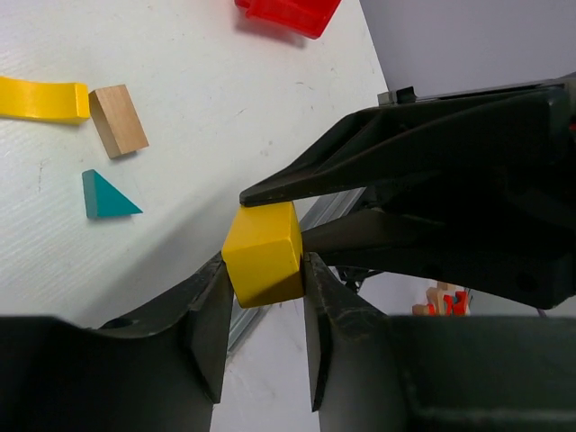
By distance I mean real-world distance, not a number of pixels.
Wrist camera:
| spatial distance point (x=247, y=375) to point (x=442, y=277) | 300 mm. |
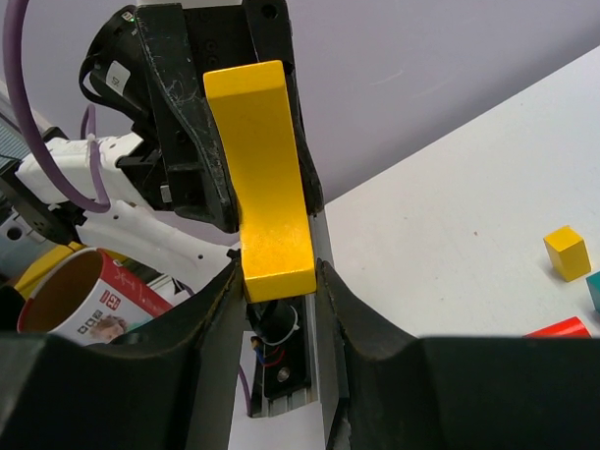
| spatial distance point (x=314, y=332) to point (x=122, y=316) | 329 mm. |
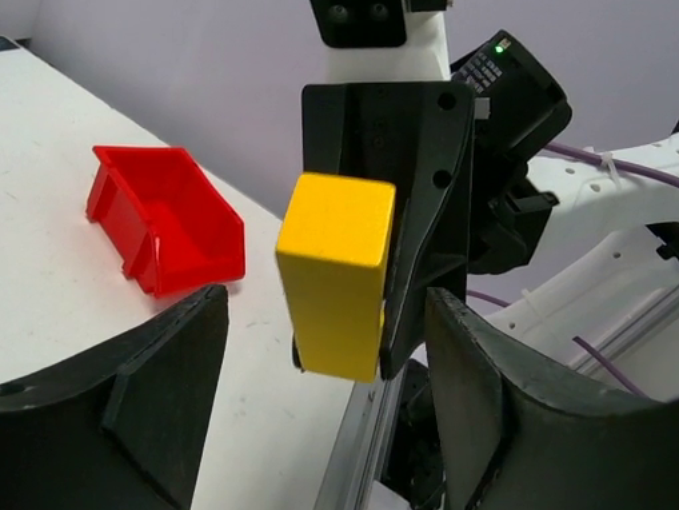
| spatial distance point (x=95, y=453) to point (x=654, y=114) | 772 mm. |
